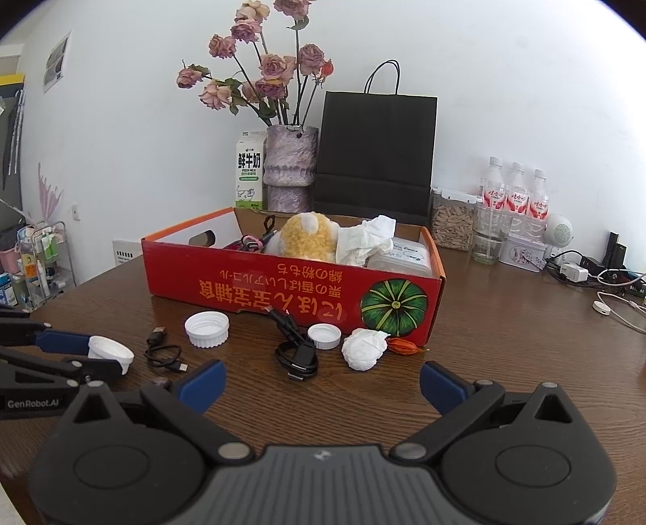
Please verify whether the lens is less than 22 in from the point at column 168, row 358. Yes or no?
Yes.
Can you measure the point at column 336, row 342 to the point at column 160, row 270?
My estimate is 8.6 in.
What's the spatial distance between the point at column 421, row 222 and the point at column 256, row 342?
My estimate is 18.8 in.
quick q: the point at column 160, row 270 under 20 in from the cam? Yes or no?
Yes.
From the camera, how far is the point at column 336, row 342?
It's 10.4 in away.
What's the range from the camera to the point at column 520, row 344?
The camera is 11.1 in from the point at column 520, row 344.
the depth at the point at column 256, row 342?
Approximately 10.6 in.
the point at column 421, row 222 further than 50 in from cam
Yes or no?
No.
